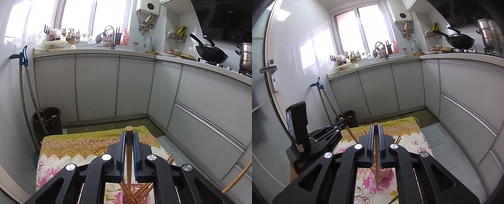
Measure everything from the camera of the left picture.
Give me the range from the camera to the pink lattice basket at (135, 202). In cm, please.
23.1
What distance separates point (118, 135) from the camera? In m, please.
0.602
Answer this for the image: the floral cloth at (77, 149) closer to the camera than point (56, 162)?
nope
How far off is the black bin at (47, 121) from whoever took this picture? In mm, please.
679
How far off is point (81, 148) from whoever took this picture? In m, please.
0.475
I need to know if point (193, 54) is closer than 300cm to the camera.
yep
